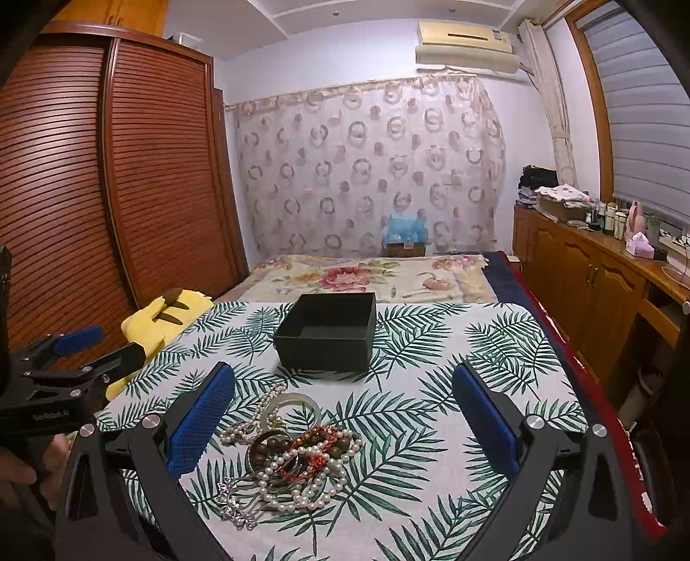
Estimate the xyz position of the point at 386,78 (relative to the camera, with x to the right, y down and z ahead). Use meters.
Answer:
(0.351, -1.745, 1.640)

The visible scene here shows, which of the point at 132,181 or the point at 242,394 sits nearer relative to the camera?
the point at 242,394

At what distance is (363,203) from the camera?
7.031ft

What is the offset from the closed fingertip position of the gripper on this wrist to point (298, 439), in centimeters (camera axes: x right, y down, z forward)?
(-4.6, 11.1, 10.3)

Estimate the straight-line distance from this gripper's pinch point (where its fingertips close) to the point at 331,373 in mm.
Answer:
236

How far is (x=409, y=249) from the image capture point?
1984 mm

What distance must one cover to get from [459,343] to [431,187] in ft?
6.363

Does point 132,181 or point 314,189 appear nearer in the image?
point 132,181

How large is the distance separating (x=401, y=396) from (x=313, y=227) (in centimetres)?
214.7

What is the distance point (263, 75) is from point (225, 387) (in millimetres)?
2706

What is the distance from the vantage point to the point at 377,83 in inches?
65.69

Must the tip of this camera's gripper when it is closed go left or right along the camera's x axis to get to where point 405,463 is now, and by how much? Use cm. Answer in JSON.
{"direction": "right", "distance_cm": 5.9}

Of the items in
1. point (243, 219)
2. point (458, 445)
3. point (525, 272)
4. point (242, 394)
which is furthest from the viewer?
point (243, 219)

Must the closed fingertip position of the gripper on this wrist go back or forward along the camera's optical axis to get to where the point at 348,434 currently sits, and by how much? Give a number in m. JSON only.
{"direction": "forward", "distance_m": 0.116}

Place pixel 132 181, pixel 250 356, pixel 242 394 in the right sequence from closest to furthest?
1. pixel 242 394
2. pixel 250 356
3. pixel 132 181

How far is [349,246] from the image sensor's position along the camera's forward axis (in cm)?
231.7

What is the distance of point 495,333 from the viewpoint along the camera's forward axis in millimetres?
369

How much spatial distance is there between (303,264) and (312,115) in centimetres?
135.4

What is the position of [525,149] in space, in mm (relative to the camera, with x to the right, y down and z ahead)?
(1547, -1204, 1621)

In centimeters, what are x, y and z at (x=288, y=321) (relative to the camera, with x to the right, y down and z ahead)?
(-8.3, 4.5, 39.5)

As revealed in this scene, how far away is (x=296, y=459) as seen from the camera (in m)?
0.214

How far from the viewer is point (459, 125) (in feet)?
5.529

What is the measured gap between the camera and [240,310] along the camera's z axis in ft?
1.812

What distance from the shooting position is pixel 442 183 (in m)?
1.940

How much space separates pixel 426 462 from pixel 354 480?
7.1 centimetres

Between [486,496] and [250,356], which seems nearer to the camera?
[486,496]

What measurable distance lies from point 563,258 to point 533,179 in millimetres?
766
